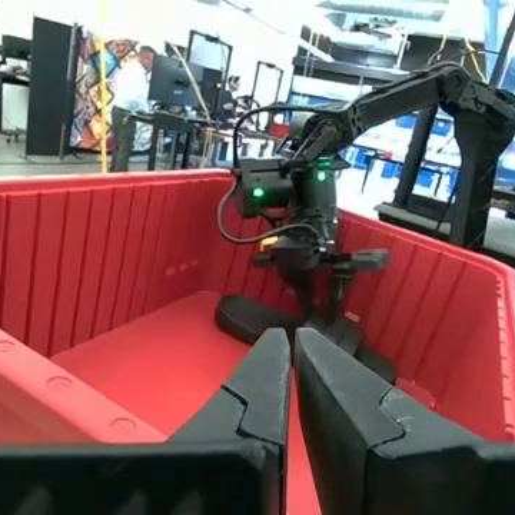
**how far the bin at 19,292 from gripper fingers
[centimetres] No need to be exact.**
38 centimetres, roughly.

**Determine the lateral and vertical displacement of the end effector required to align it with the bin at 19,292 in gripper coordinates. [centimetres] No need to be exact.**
Go 22 centimetres to the left and 11 centimetres down.

